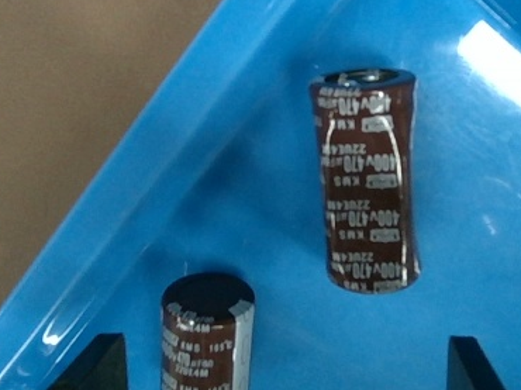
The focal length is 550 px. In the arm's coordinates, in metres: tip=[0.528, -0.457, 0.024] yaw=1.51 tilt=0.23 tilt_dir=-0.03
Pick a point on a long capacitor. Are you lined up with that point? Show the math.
Long capacitor: pixel (366, 179)
Spot straight below the gripper: (291, 308)
Error right in the image: about 0.024 m
Error up in the image: about 0.059 m
Image right, in the arm's axes = (cos(yaw), sin(yaw)) = (cos(1.51), sin(1.51)) = (0.061, 0.998)
Image up, in the arm's axes = (-sin(yaw), cos(yaw)) = (-0.998, 0.061)
Move = error right * image right + error up * image up = 0.024 * (0.061, 0.998) + 0.059 * (-0.998, 0.061) = (-0.057, 0.028) m
Goal = tip + move = (0.528, -0.457) + (-0.057, 0.028) = (0.471, -0.429) m
Distance to move = sqrt((-0.057)^2 + 0.028^2) = 0.064 m
Lined up (within 0.02 m)? 0.064 >= 0.02, so no
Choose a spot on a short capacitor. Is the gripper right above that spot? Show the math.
Short capacitor: pixel (203, 352)
Spot straight below the gripper: (291, 308)
Error right in the image: about -0.025 m
Error up in the image: about 0.003 m
Image right, in the arm's axes = (cos(yaw), sin(yaw)) = (cos(1.51), sin(1.51)) = (0.061, 0.998)
Image up, in the arm's axes = (-sin(yaw), cos(yaw)) = (-0.998, 0.061)
Move = error right * image right + error up * image up = -0.025 * (0.061, 0.998) + 0.003 * (-0.998, 0.061) = (-0.005, -0.025) m
Goal = tip + move = (0.528, -0.457) + (-0.005, -0.025) = (0.523, -0.482) m
Distance to move = sqrt((-0.005)^2 + (-0.025)^2) = 0.025 m
Lined up (within 0.02 m)? 0.025 >= 0.02, so no
